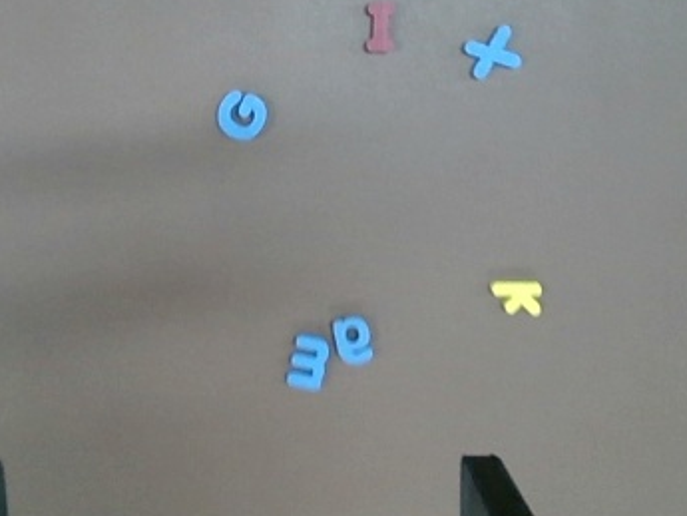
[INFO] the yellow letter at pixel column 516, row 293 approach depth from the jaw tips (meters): 0.36
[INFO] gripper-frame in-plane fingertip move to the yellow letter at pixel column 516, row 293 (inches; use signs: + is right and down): (7, 2)
